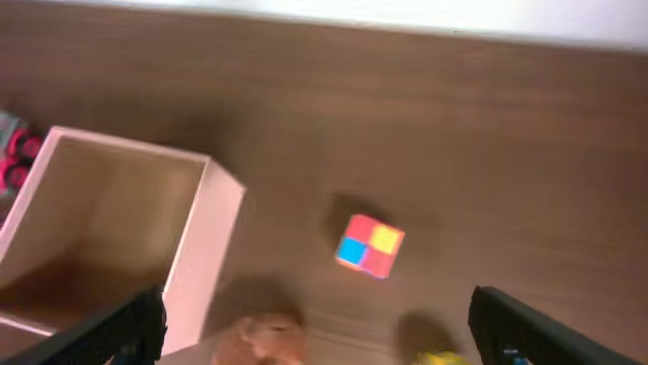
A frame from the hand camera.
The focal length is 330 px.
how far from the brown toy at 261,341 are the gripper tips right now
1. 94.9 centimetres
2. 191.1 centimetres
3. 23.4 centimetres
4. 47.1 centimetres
3. 23.4 centimetres
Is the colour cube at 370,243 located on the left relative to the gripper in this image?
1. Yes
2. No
2. No
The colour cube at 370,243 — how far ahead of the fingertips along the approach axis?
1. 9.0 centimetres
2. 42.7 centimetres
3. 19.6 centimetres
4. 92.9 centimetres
3. 19.6 centimetres
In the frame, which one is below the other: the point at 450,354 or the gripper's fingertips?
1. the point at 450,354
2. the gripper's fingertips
1. the point at 450,354
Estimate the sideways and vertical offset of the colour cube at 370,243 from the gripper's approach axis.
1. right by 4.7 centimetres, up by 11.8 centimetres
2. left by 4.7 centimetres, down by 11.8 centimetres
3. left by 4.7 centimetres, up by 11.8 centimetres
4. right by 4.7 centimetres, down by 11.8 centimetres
4. right by 4.7 centimetres, down by 11.8 centimetres
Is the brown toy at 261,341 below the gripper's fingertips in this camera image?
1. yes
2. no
1. yes
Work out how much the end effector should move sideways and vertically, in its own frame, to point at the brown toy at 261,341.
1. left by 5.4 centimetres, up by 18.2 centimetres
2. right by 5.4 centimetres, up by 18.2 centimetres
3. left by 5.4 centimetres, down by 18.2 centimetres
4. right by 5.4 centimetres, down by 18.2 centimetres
3. left by 5.4 centimetres, down by 18.2 centimetres
